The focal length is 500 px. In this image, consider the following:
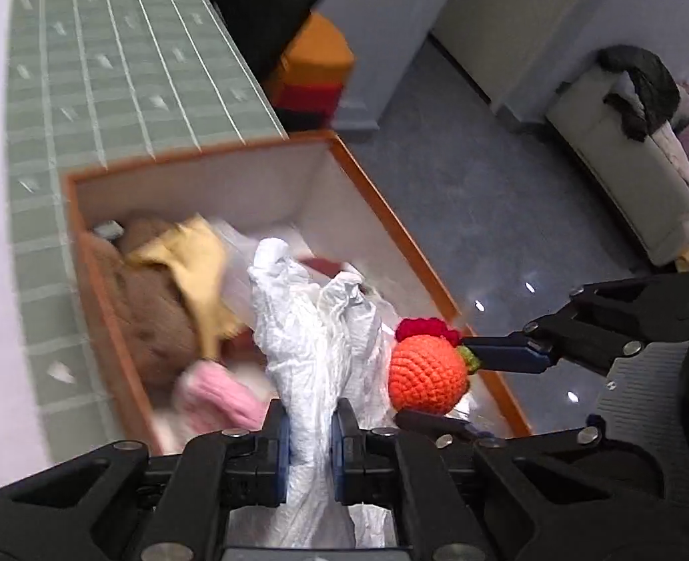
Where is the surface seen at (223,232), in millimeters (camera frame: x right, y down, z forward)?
(-92, -37, 371)

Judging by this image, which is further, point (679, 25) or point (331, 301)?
point (679, 25)

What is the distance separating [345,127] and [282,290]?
1662 millimetres

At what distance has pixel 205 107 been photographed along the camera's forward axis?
515 mm

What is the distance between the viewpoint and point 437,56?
2.574m

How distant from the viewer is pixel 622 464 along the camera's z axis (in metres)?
0.124

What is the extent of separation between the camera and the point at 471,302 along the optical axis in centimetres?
161.0

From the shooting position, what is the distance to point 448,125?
7.109 ft

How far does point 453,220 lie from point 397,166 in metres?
0.291

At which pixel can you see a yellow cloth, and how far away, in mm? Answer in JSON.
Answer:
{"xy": [193, 261], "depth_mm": 291}

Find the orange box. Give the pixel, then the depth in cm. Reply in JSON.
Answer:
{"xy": [367, 194], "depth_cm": 37.7}

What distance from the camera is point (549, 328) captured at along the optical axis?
20.1 centimetres

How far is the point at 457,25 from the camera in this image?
2461 millimetres

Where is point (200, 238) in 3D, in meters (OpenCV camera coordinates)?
(-0.088, -0.026, 0.296)

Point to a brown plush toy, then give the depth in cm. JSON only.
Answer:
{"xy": [153, 308], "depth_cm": 27.9}

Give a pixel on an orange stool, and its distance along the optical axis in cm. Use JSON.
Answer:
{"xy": [313, 67], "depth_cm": 98.2}

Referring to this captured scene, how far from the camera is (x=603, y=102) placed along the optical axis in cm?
209.9

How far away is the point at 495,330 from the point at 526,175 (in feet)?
3.192

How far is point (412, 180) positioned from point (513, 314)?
612 millimetres

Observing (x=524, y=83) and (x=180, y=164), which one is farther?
(x=524, y=83)

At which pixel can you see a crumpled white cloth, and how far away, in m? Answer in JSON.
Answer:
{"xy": [307, 328], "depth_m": 0.147}

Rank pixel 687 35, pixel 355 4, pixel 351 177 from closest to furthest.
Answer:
1. pixel 351 177
2. pixel 355 4
3. pixel 687 35
